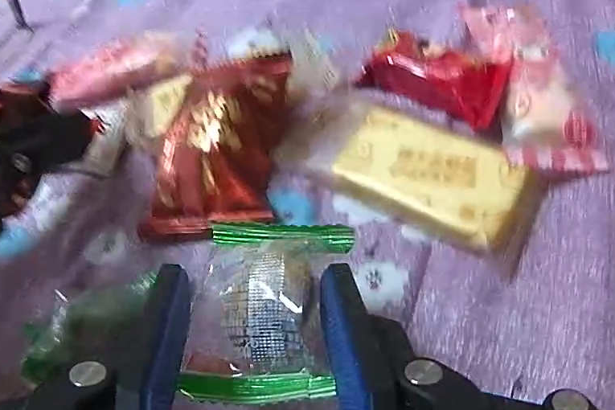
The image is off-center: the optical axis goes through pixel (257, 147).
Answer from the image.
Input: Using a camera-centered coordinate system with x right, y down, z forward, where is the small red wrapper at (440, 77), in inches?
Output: (2.7, -1.0, 6.9)
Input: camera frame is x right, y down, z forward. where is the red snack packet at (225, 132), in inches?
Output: (-0.4, -0.2, 7.0)
